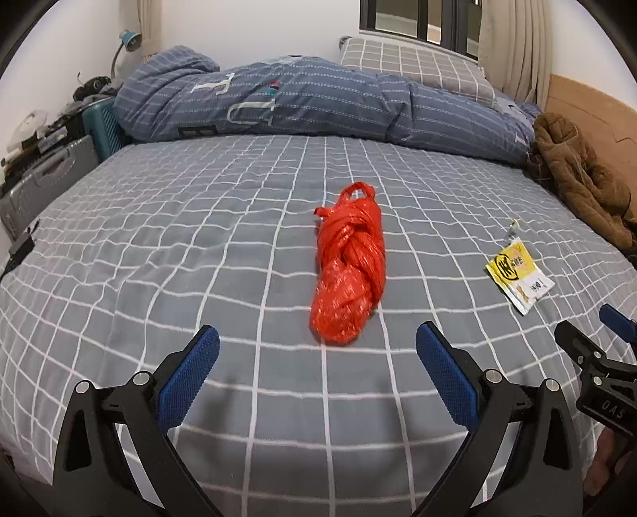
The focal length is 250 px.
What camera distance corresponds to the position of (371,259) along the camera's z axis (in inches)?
7.17

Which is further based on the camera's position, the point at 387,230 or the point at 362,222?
the point at 387,230

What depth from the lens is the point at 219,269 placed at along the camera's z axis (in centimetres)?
22.0

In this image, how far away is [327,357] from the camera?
6.52 inches

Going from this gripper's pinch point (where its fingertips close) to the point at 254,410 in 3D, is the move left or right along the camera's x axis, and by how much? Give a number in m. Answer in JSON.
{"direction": "left", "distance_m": 0.039}

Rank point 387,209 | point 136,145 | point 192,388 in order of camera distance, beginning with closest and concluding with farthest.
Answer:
point 192,388, point 387,209, point 136,145

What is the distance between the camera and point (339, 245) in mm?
191

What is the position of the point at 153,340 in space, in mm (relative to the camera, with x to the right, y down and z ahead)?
(-127, 62, 153)

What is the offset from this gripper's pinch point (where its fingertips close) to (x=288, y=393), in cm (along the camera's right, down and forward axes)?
(-1.8, 5.2, 1.3)

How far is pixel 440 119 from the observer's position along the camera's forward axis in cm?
56.9

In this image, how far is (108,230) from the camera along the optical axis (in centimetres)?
26.5

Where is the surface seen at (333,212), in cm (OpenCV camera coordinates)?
(1.6, -4.4, 21.6)

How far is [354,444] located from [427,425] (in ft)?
0.16

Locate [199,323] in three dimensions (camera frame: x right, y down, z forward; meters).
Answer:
(-0.091, 0.048, 0.171)

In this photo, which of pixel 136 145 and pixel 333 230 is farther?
pixel 136 145

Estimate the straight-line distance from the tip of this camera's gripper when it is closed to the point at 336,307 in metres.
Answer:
0.04

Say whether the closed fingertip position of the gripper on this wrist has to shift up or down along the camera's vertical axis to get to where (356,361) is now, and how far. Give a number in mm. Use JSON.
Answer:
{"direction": "down", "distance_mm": 37}

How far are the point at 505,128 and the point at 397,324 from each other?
34.93 inches

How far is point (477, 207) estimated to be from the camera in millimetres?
364

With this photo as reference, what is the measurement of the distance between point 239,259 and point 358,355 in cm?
14.3

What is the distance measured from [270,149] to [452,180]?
431mm

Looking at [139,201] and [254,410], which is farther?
[139,201]

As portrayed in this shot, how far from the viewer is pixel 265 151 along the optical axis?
528 mm

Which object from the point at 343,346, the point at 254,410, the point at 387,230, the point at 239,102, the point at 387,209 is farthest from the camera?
the point at 239,102

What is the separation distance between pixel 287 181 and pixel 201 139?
0.50 metres

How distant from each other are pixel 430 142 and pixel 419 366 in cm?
69.5

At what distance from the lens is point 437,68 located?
2.031 feet
